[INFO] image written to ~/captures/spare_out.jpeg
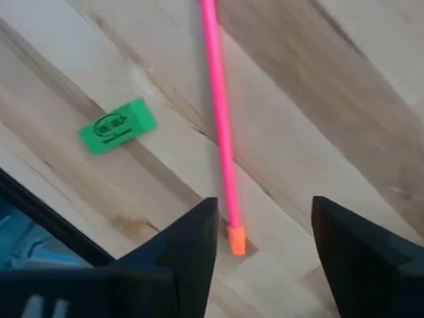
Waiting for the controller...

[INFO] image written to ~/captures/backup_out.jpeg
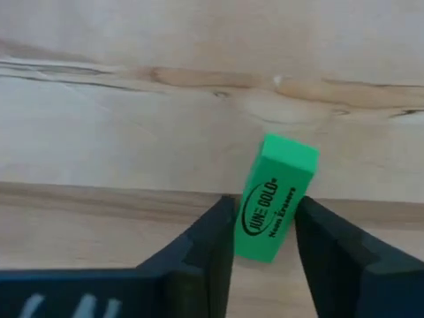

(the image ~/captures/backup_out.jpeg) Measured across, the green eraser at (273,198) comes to 0.7 inches.
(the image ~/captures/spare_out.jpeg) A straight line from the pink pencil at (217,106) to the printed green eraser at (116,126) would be 2.6 inches long.
